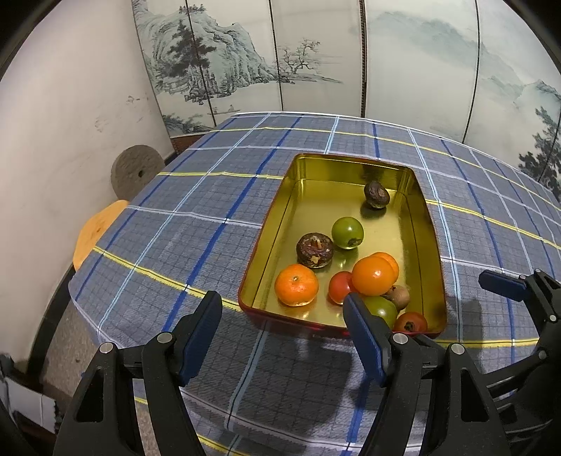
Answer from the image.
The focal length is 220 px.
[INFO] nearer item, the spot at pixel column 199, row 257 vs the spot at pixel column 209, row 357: the spot at pixel column 209, row 357
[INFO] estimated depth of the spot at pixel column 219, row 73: 38.2 inches
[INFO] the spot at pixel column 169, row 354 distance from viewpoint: 2.5 inches
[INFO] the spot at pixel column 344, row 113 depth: 33.0 inches
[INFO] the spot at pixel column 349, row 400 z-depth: 5.4 inches
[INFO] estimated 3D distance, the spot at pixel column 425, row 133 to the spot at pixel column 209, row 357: 27.3 inches
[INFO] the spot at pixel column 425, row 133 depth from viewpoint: 18.1 inches
